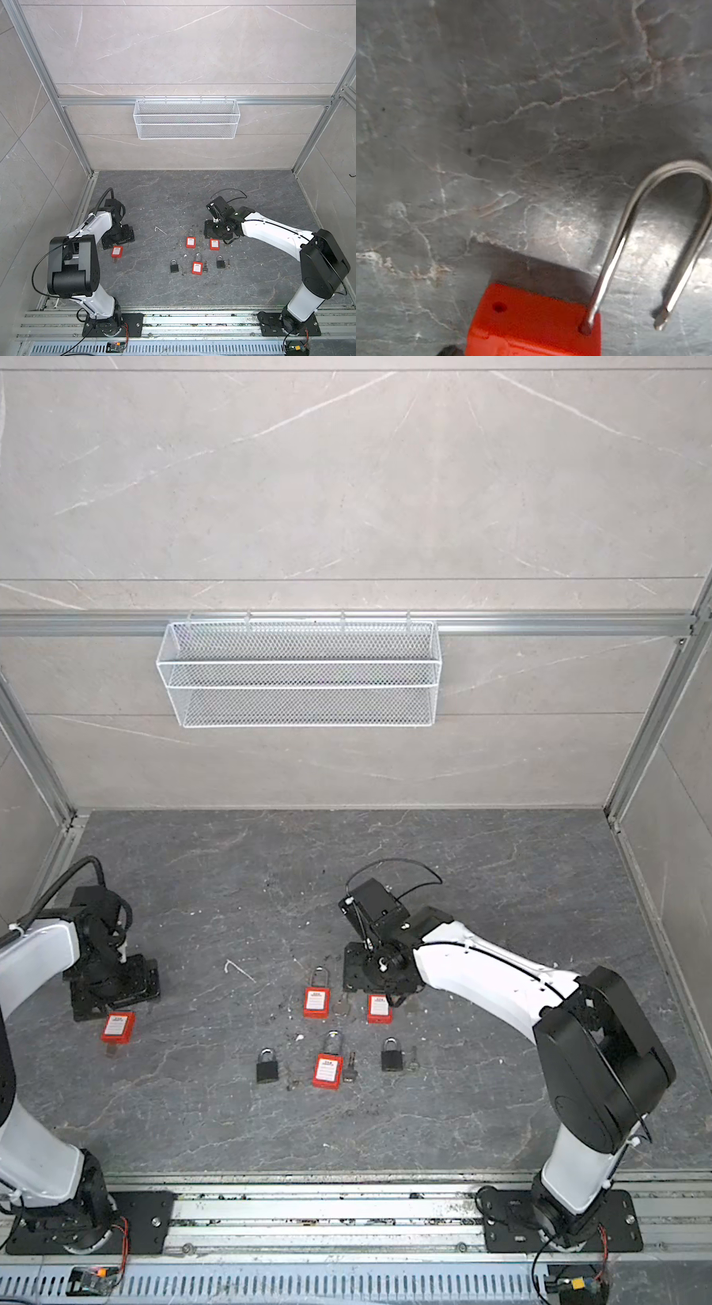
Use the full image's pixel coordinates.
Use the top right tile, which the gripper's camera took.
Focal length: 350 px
Pixel column 611, row 329 and pixel column 477, row 62: which of them is farther from the lens?
A. pixel column 477, row 62
B. pixel column 611, row 329

B

Pixel column 511, row 176: less than 8.1 inches from camera?
A. Yes
B. No

A

Find the depth of pixel column 696, row 266.
A. 4.2 inches
B. 8.4 inches

A

For this image, determine the depth of pixel column 449, row 82.
A. 2.6 inches
B. 3.9 inches

B

Looking at this photo, what's the depth of pixel column 609, row 61?
A. 7.6 inches
B. 1.6 inches
C. 3.5 inches

C

I'd like the distance from the camera to pixel column 385, row 87.
A. 1.6 inches
B. 4.1 inches
C. 2.6 inches
D. 1.0 inches

B

What's the as-the-crow-flies distance from pixel column 609, row 61 to pixel column 449, row 82?
A. 1.7 inches
B. 1.2 inches

A

